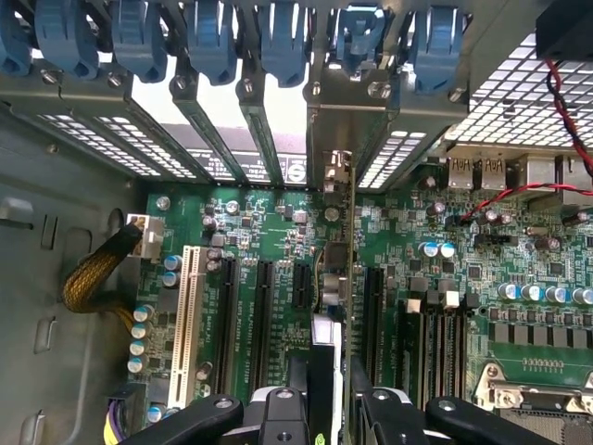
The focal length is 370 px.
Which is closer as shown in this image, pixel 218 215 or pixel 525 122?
pixel 525 122

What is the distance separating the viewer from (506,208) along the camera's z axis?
21.0cm

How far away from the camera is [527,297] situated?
0.200 meters

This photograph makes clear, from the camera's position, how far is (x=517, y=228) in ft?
0.689

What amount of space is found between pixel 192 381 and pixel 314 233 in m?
0.106

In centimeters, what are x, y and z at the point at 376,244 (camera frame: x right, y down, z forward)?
(4.7, 1.0, 21.2)

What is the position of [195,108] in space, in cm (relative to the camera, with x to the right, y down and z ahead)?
(-3.2, -3.8, 11.5)

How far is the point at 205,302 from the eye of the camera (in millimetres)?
209

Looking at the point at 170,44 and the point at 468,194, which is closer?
the point at 170,44

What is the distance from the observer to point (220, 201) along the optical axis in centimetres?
21.8

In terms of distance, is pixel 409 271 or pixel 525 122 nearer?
pixel 525 122

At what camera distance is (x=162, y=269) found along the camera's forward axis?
8.37 inches

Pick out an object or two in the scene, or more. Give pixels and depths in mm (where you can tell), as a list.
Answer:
- motherboard (463, 269): 208 mm
- gpu (335, 269)

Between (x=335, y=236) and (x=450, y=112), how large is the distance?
11.6cm

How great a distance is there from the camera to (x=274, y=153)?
159 millimetres

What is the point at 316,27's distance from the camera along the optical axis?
0.098m

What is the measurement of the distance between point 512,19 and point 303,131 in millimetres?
70

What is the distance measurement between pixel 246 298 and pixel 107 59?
139 millimetres
